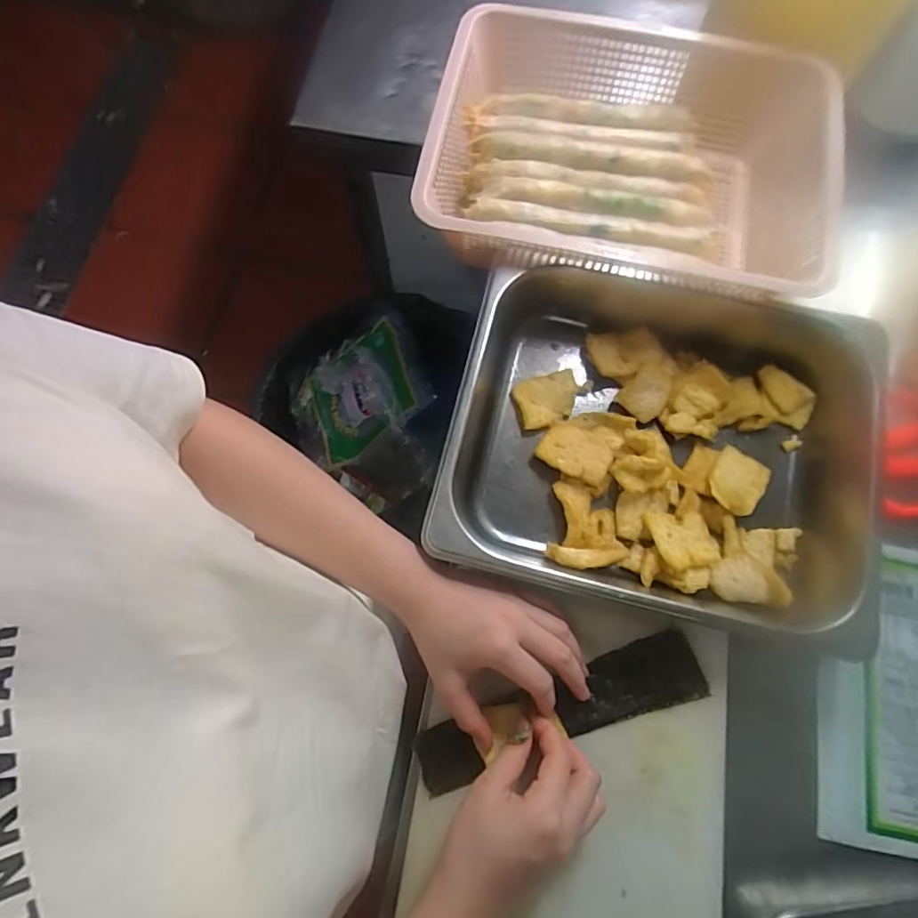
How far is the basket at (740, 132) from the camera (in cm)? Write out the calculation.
Edge pixels: (428, 124), (843, 181)
Physical size: about 38.7 cm
Apparent size = sqrt((843 - 428)^2 + (181 - 124)^2) = 419 px
Focal length: about 540 px
Distance from the camera = focal length * physical size / apparent size = 540 * 38.7 / 419 = 49.9 cm
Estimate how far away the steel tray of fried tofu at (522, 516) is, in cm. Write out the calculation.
Edge pixels: (456, 396), (879, 493)
Physical size: about 34.8 cm
Apparent size = sqrt((879 - 456)^2 + (493 - 396)^2) = 434 px
Distance from the camera = focal length * physical size / apparent size = 540 * 34.8 / 434 = 43.3 cm
